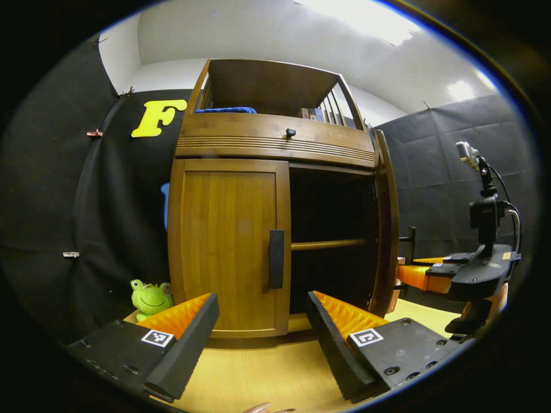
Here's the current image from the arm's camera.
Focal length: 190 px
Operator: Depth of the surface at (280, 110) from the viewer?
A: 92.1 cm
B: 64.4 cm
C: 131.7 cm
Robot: A: 92.1 cm
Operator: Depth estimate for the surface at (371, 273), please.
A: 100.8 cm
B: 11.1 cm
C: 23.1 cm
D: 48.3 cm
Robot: D: 48.3 cm
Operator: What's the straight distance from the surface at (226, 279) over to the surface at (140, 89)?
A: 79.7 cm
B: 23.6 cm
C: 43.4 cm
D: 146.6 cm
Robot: D: 146.6 cm
